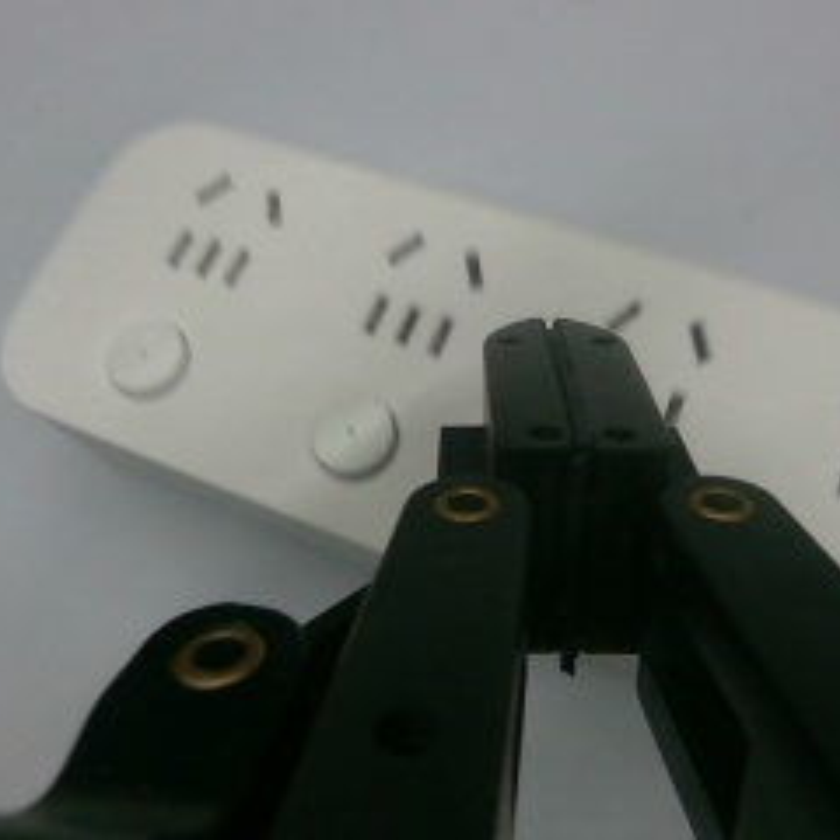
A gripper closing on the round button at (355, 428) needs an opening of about 0.014 metres.
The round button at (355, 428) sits 0.128 metres from the camera.
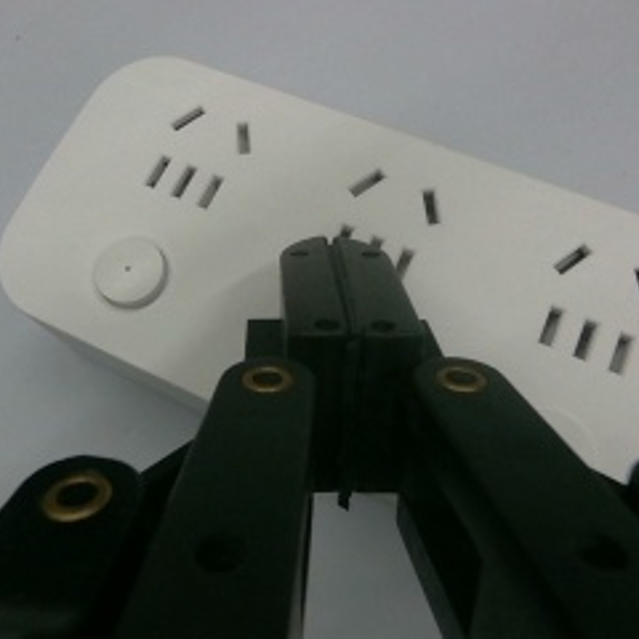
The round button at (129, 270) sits 0.114 metres from the camera.
